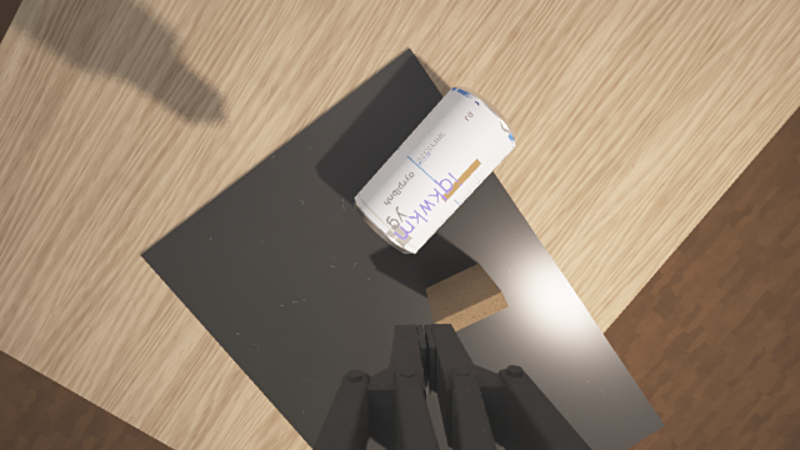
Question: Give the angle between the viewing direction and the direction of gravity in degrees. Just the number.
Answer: 10

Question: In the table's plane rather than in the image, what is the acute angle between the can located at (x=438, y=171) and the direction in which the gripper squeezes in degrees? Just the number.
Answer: 46

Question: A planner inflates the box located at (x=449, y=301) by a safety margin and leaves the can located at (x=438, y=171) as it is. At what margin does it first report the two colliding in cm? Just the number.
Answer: 4

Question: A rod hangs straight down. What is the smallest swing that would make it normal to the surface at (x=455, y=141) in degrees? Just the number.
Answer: 11

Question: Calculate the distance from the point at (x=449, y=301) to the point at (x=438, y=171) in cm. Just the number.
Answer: 10

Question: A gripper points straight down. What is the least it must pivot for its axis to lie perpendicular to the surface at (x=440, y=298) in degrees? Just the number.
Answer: 90

